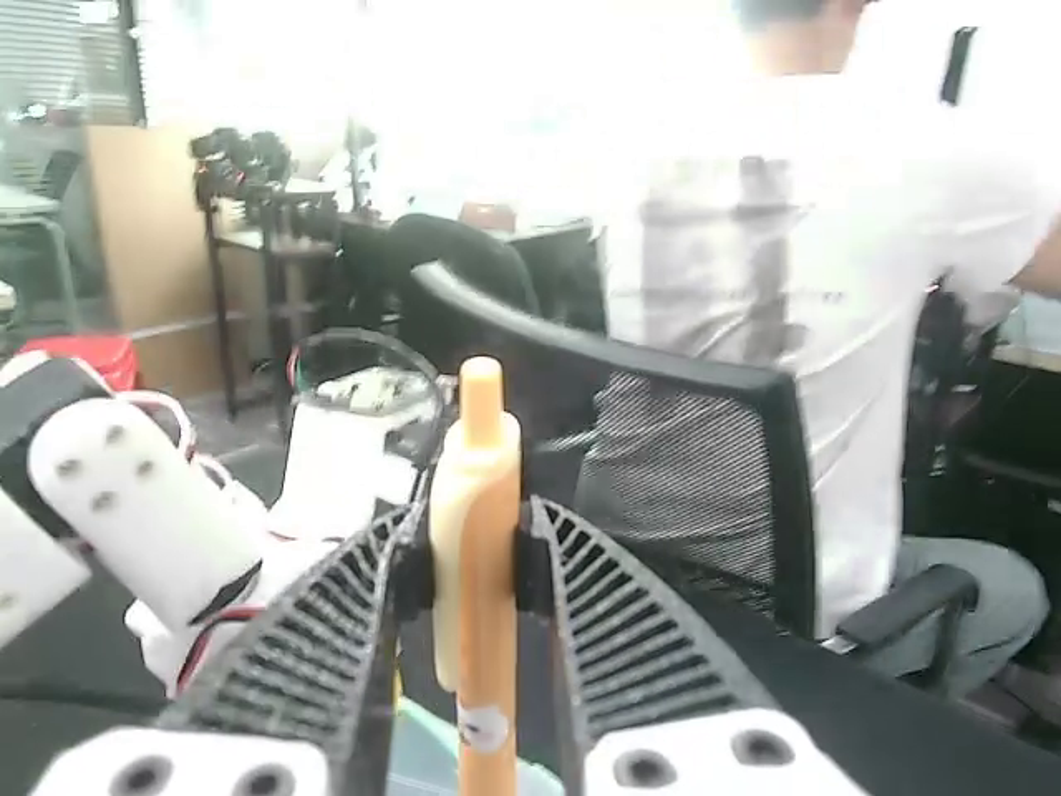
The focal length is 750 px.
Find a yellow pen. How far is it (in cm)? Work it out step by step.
Location: (478, 481)
Endpoints: (435, 575), (513, 576)
Size in the image = √((513 − 435)² + (576 − 575)²) = 78 px
True size ≈ 1.3 cm
Depth = focal length × true size ÷ size in the image = 750 × 1.3 ÷ 78 = 12.5 cm
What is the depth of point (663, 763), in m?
0.075
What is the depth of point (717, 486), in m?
0.633
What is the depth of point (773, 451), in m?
0.567
